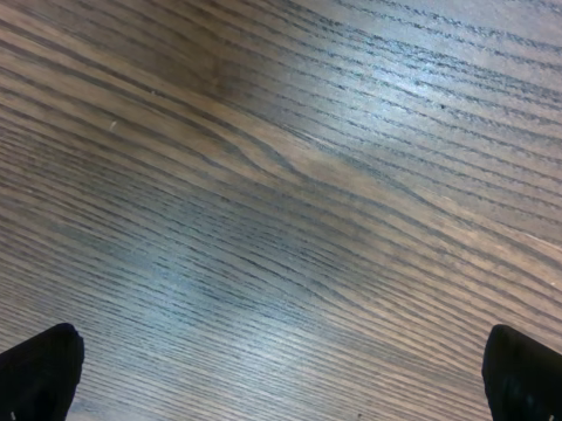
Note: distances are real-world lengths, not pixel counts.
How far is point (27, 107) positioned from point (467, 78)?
6.36 inches

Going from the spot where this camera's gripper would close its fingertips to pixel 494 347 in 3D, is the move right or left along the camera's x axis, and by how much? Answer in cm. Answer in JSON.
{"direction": "right", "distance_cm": 4.8}

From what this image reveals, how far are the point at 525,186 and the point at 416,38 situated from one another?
0.242 ft

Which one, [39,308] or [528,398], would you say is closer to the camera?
[528,398]

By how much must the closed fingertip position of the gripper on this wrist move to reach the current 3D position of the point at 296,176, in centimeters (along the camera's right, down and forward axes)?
(0.7, -4.7, 5.4)

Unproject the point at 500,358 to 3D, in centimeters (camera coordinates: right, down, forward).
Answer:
(4.6, 3.1, 8.0)

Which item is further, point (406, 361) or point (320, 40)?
point (406, 361)

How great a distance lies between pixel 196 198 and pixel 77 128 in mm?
51

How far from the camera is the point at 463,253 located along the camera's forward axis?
16.1 cm

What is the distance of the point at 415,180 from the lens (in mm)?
150

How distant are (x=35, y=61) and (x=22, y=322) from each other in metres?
0.115

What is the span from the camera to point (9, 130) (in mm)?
142

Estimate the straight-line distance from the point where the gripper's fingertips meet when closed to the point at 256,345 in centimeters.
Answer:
8.7

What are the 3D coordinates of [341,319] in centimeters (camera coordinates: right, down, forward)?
(2.7, 5.0, 17.2)

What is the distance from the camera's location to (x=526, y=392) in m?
0.073

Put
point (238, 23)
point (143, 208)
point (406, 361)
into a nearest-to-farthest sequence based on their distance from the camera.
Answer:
point (238, 23) < point (143, 208) < point (406, 361)

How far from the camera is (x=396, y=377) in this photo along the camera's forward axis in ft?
0.602

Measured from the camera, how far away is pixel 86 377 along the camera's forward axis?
0.183m

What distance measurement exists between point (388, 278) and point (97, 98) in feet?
0.447

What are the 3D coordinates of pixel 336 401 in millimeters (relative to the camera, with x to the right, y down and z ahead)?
(28, 96, 189)

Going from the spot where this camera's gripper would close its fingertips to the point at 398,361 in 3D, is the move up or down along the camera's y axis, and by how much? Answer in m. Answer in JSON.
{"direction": "down", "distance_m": 0.038}

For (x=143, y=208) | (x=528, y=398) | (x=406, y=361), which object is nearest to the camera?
(x=528, y=398)

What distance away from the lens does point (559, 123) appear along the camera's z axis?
14.2 cm

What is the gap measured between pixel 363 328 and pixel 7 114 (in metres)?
0.169

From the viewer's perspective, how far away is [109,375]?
0.183 m

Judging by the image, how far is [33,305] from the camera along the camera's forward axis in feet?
0.554

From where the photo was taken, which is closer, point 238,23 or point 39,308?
point 238,23
